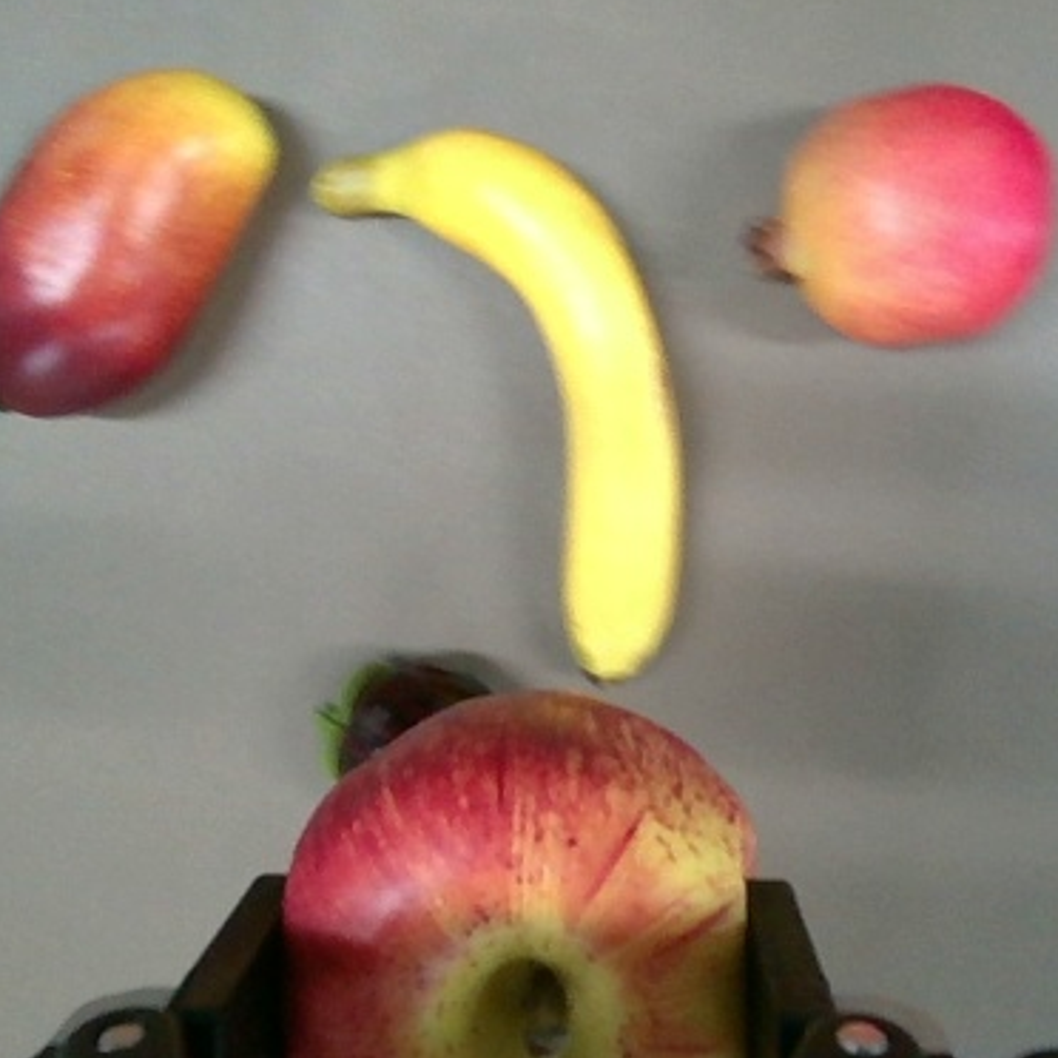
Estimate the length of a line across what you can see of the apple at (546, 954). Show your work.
Actual size ≈ 5.8 cm
Edge pixels: (288, 954), (740, 954)
Apparent size = 740 - 288 = 452 px
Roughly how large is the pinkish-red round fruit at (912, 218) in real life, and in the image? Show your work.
Actual size ≈ 7.3 cm
Edge pixels: (849, 333), (981, 94)
Apparent size = √((981 - 849)² + (333 - 94)²) = 273 px
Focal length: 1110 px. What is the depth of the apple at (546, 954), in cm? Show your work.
Depth = focal length × actual size / apparent size = 1110 × 5.8 / 452 = 14.2 cm
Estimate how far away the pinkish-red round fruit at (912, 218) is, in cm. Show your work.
Depth = focal length × actual size / apparent size = 1110 × 7.3 / 273 = 29.7 cm
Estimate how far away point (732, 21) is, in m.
0.355
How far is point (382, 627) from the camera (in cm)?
39.3
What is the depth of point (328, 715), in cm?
39.3
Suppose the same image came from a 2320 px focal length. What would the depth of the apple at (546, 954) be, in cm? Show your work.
Depth = focal length × actual size / apparent size = 2320 × 5.8 / 452 = 29.8 cm
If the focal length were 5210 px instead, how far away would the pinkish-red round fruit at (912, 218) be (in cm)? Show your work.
Depth = focal length × actual size / apparent size = 5210 × 7.3 / 273 = 139.3 cm
